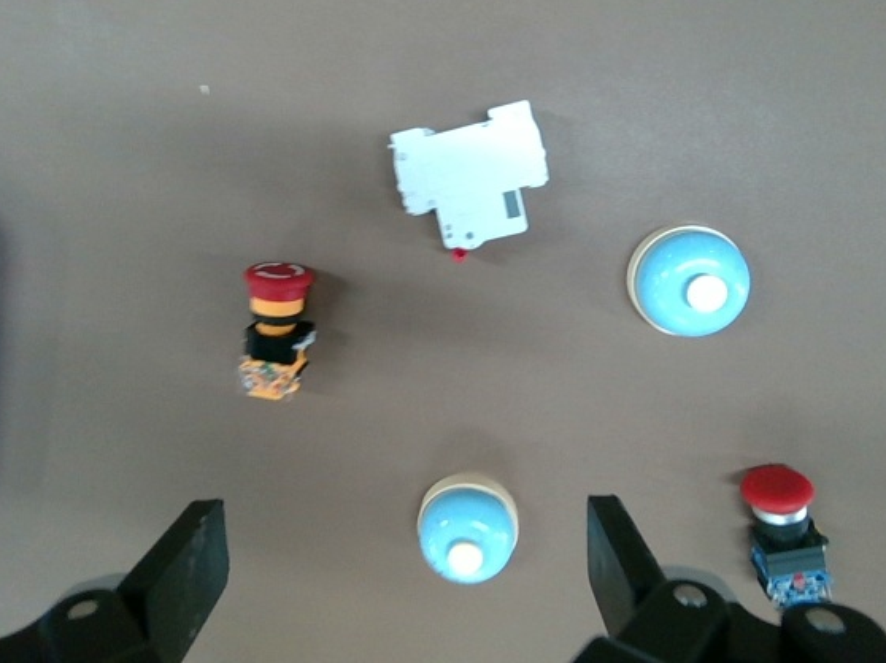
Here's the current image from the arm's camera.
In the gripper's frame of reference, is the white breaker seen at [472, 191] up or down from the jaws' axis, and how much in inches?
Answer: Up 3.5 inches
